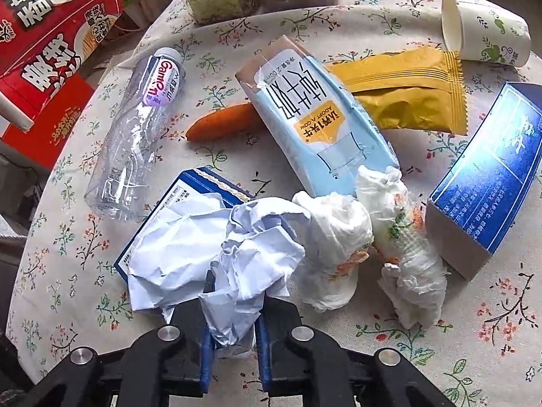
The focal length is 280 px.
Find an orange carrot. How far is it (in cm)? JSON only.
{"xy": [220, 127], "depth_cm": 21.4}
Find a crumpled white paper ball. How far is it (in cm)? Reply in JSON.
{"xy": [223, 259], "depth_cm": 10.2}
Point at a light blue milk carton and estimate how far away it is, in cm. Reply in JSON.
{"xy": [317, 117], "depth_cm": 15.0}
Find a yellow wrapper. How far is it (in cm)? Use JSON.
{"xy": [402, 92], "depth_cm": 13.8}
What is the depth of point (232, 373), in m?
0.157
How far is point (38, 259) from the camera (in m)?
0.276
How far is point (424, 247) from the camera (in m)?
0.109
